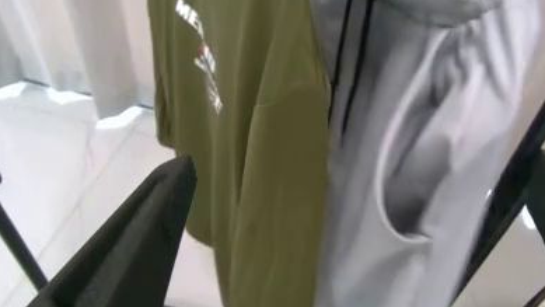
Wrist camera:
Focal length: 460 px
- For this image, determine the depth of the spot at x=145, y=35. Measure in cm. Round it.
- about 136 centimetres
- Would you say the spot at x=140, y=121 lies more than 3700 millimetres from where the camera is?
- no
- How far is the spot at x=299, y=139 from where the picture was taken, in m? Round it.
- about 0.28 metres
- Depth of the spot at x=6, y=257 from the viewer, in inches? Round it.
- about 45 inches
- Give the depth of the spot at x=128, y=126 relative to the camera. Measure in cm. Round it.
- about 150 centimetres
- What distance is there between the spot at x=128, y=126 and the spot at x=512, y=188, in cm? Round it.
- about 126 centimetres
